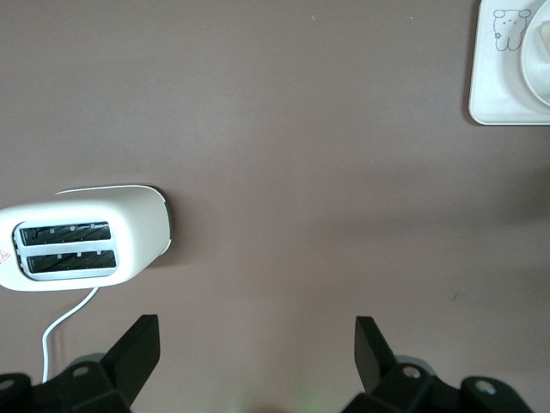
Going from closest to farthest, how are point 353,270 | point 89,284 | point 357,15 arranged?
point 89,284 → point 357,15 → point 353,270

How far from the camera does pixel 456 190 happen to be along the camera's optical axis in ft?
1.985

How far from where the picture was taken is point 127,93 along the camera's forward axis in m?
0.576

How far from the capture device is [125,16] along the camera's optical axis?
0.552m

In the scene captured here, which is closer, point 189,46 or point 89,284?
point 89,284

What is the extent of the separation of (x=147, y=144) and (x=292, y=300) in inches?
15.65

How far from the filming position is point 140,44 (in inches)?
22.06

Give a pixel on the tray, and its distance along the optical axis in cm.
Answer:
(498, 95), 56.8 cm

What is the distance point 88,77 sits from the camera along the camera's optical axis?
571 mm

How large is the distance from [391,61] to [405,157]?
0.166 metres

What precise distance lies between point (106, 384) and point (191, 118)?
0.536 meters

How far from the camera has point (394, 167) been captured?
59.8 centimetres

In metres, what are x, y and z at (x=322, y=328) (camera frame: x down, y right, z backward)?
(0.235, 0.090, -0.662)

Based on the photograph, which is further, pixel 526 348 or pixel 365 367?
pixel 526 348

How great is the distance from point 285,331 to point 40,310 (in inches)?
19.33

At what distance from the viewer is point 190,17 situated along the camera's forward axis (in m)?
0.551

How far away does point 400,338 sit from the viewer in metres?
0.666

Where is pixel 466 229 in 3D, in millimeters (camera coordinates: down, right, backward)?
(36, 353, -619)
